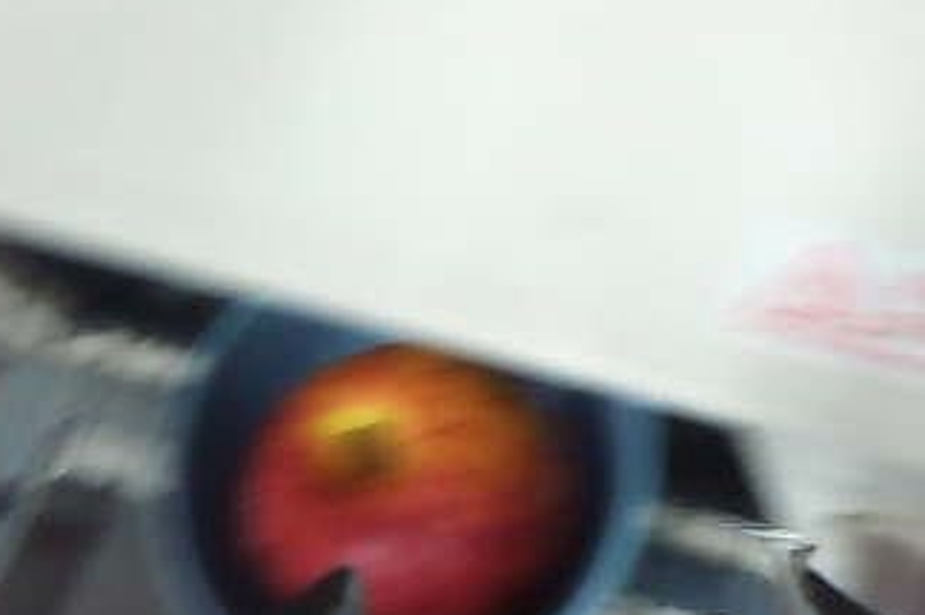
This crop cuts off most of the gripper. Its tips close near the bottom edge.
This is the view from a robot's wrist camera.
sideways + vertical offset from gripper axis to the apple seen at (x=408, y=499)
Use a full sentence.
In the end effector's frame, pointing the fingers straight at the apple seen at (x=408, y=499) calls for a shift of 3.9 cm left and 6.7 cm down.

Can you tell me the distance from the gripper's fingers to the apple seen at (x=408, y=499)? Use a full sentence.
From the end effector fingertips to the apple seen at (x=408, y=499) it is 16.9 cm.

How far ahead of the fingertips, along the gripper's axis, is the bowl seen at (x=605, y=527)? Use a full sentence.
The approach-axis offset between the TCP and the bowl seen at (x=605, y=527) is 15.0 cm.

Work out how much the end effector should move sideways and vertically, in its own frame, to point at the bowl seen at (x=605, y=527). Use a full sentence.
Aligning the claw with the bowl seen at (x=605, y=527) in the tool frame takes 0.6 cm right and 7.5 cm down.

